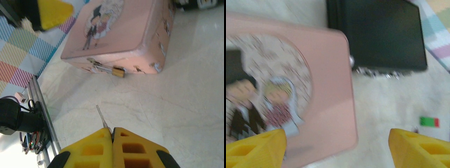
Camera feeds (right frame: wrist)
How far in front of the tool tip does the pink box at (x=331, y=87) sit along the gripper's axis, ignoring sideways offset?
around 0.103 meters

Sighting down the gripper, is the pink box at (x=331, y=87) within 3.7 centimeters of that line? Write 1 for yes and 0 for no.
1

